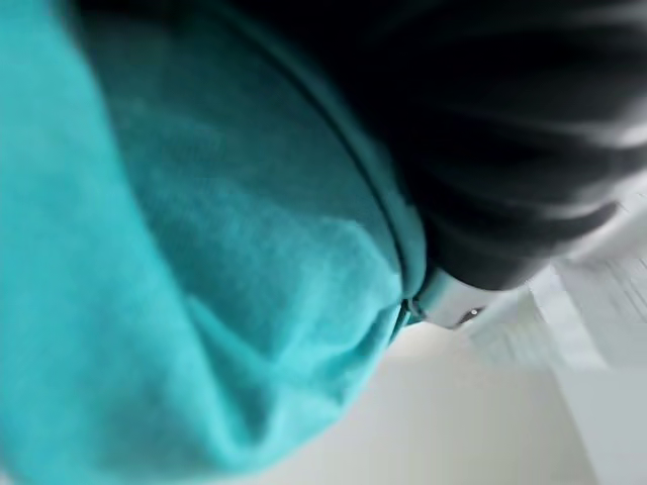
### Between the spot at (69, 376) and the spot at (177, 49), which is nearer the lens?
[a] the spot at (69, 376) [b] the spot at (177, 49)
a

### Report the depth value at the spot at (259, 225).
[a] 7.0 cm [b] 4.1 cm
a

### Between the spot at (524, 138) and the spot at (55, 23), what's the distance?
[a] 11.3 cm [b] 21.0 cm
a

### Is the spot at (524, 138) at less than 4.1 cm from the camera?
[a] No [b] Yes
a

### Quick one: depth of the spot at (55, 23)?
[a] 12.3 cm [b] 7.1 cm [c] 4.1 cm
b

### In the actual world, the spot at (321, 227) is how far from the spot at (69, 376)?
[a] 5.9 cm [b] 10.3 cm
a

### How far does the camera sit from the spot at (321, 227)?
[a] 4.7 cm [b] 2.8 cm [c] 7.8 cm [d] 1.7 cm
c

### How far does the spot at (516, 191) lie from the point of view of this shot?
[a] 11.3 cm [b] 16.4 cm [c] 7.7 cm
c

